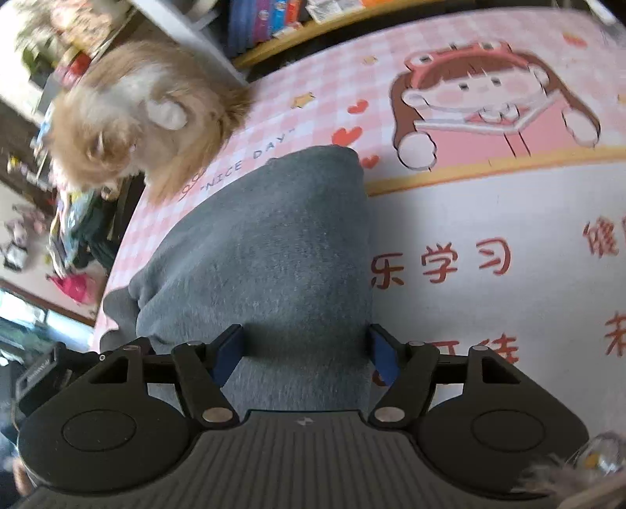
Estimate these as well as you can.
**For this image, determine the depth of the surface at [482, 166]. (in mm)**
180 mm or so.

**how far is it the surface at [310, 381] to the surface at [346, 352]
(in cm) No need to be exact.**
roughly 2 cm

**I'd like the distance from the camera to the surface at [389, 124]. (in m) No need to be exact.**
0.25 m from the camera.

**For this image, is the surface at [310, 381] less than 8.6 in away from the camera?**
Yep

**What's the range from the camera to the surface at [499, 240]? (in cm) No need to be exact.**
It's roughly 16 cm from the lens.

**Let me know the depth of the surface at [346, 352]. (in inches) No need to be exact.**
Roughly 5 in.

